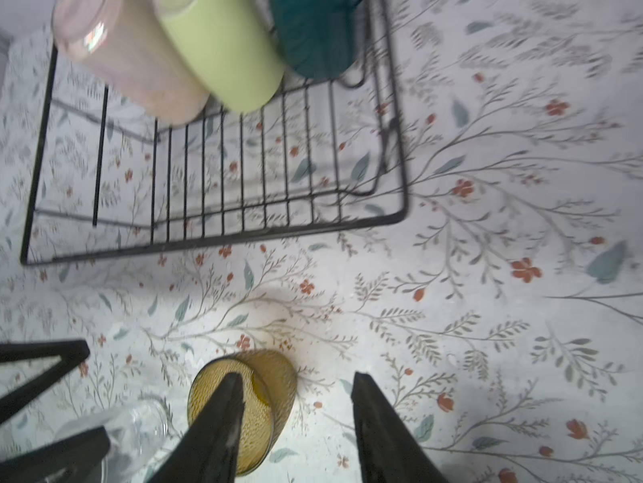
which farther the point at (204, 131) vs the point at (535, 139)	the point at (204, 131)
the point at (51, 167) depth from viewpoint	41.1 cm
farther item, the point at (542, 151) vs the point at (19, 68)	the point at (19, 68)
range to the point at (94, 67)	21.3 cm
distance camera to the point at (111, 113)	38.5 cm
spatial distance the point at (94, 67) to the point at (204, 131)	12.5 cm
